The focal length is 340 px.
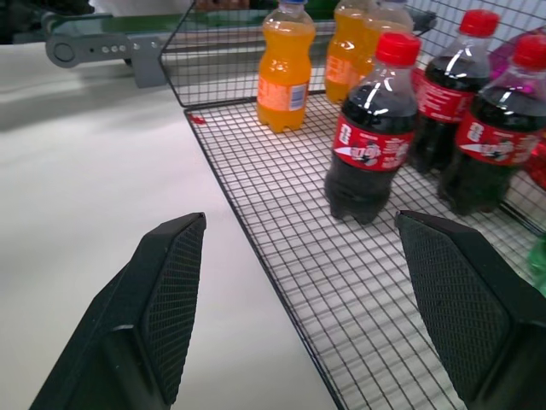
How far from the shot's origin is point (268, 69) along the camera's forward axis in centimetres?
38.3

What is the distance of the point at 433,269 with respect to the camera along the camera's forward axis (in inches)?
3.21

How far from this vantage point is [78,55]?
0.43m

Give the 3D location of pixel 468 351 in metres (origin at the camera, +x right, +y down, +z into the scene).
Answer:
(0.041, 0.030, 0.067)

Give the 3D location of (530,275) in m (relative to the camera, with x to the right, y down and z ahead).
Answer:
(0.222, 0.061, 0.280)

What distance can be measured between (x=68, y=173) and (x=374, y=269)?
314mm

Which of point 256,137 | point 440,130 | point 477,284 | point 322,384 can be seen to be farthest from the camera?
point 256,137

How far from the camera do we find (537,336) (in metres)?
0.06

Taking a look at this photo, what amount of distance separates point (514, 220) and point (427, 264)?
1.058 ft

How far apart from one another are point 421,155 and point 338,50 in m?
0.18

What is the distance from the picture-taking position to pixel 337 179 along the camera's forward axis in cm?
29.6

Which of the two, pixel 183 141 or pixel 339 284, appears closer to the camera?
pixel 339 284

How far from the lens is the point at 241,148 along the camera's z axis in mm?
397

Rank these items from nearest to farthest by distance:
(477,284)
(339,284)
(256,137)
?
(477,284), (339,284), (256,137)

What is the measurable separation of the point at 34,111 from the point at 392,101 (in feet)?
1.44

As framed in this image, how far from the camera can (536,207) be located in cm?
34.6

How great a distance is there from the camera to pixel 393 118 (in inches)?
9.90

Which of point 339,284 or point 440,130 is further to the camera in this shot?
point 440,130

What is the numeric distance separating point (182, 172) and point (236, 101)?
0.18 metres

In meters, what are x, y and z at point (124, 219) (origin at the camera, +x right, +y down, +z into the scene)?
(-0.129, 0.015, 0.301)

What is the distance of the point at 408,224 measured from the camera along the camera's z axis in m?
0.10

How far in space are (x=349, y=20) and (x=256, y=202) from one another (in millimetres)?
257

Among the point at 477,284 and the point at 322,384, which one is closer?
the point at 477,284
